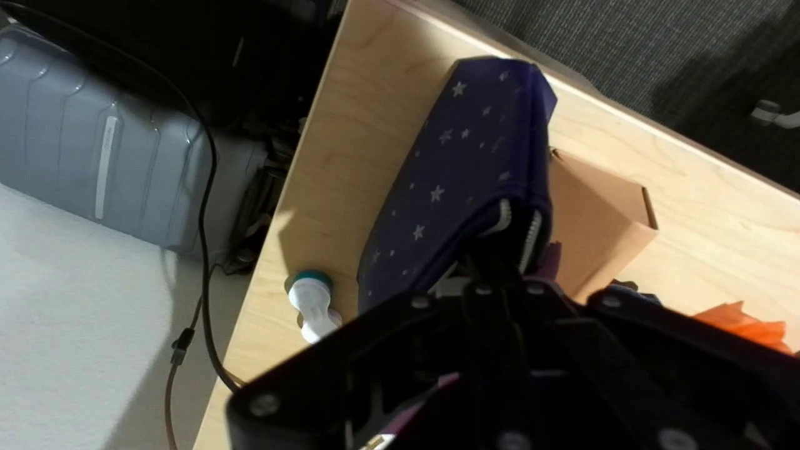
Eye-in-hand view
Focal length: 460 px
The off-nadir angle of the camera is 35°.
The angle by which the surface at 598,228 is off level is 45°.
